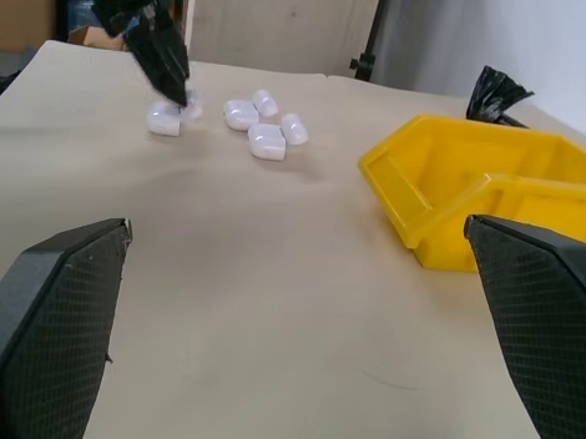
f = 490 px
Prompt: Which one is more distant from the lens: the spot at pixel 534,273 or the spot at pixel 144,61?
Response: The spot at pixel 144,61.

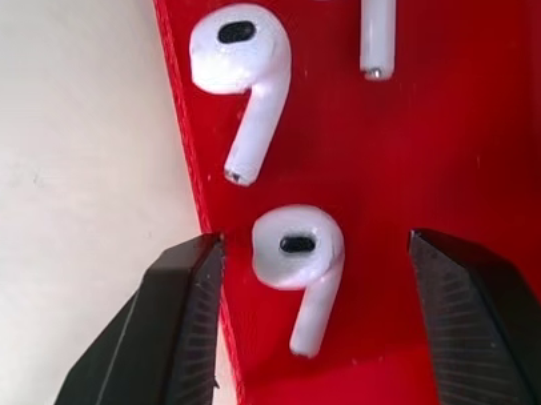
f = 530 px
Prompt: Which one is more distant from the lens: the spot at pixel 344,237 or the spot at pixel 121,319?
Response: The spot at pixel 344,237.

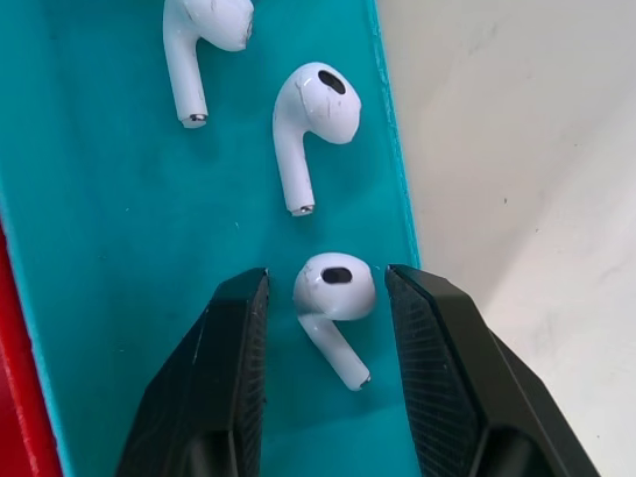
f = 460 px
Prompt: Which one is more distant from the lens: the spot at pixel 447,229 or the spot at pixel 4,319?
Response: The spot at pixel 447,229.

